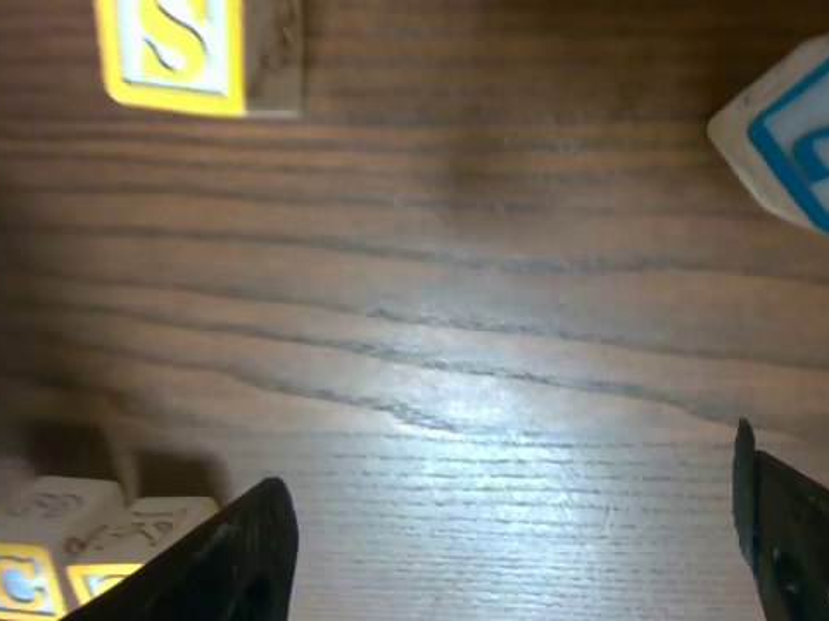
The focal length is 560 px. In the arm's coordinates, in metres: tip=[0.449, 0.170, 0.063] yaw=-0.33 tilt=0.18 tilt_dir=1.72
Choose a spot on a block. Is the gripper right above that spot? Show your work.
Block: at (202, 57)
Going straight down, the gripper lands at: (519, 364)
Error right in the picture: about -0.062 m
Error up in the picture: about 0.077 m
Picture right, in the arm's axes = (cos(yaw), sin(yaw)) = (cos(-0.33), sin(-0.33)) = (0.946, -0.324)
Picture up, in the arm's axes = (-sin(yaw), cos(yaw)) = (0.324, 0.946)
Move = error right * picture right + error up * picture up = -0.062 * (0.946, -0.324) + 0.077 * (0.324, 0.946) = (-0.034, 0.093) m
New position = tip + move = (0.449, 0.170) + (-0.034, 0.093) = (0.415, 0.263) m
Distance to move = sqrt((-0.034)^2 + 0.093^2) = 0.099 m
Lined up (within 0.02 m)? 0.099 >= 0.02, so no
